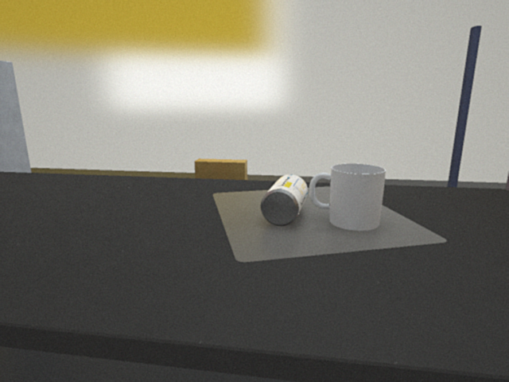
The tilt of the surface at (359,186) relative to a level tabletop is 89°.
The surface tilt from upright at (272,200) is 0°.
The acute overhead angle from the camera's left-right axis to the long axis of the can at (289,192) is 74°.
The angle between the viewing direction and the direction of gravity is 75°.
